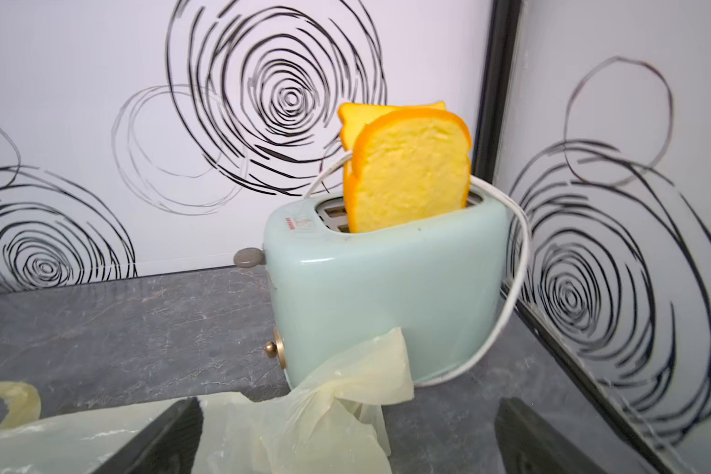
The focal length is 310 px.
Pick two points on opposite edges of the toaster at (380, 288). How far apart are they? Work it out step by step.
Actual span ≈ 20.8 cm
Opposite edges: (271, 295), (500, 281)
Span in pixels = √((500 − 271)² + (295 − 281)²) = 229 px
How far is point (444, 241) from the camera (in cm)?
24.6
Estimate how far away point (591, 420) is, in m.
0.275
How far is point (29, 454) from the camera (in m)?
0.182
